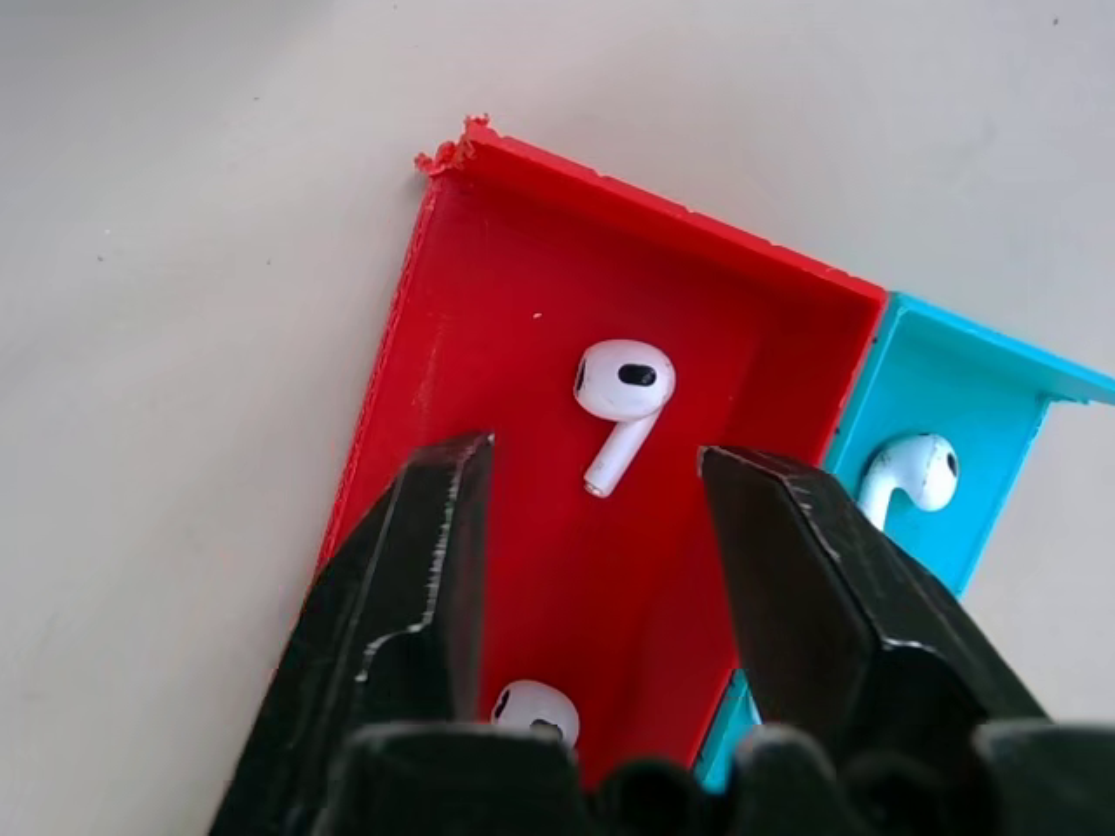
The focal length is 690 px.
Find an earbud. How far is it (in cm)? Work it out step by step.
Location: (614, 397)
Edges: (573, 391), (646, 434)
Apparent size = √((646 - 573)² + (434 - 391)²) = 85 px
Physical size ≈ 1.6 cm
Depth = focal length × physical size / apparent size = 690 × 1.6 / 85 = 13.0 cm
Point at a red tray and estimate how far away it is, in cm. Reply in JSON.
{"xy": [471, 316], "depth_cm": 12.4}
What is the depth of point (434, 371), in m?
0.13
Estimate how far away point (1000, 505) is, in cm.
15.6
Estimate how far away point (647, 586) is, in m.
0.14
